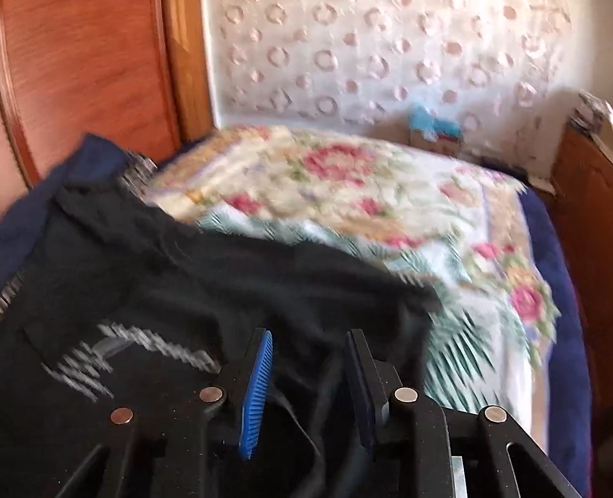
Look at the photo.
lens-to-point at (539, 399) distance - 407mm
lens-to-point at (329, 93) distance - 1743mm
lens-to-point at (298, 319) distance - 252mm
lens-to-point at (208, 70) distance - 1908mm
